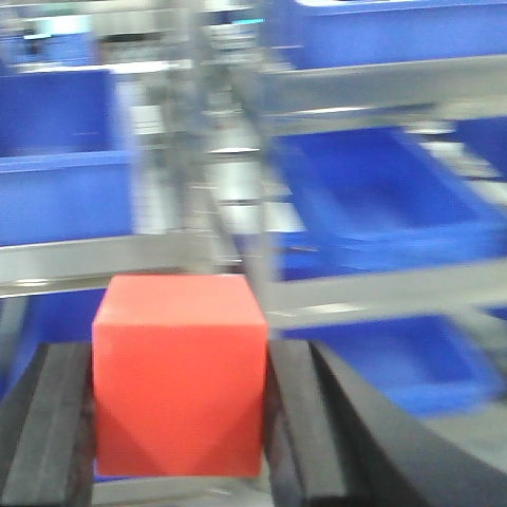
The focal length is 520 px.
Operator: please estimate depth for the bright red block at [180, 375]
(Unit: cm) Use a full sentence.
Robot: Along the camera's viewing axis, the bright red block at [180, 375] is 10.2 cm out.
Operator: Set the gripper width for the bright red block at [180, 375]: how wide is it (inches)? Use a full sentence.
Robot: The estimated width of the bright red block at [180, 375] is 1.3 in.
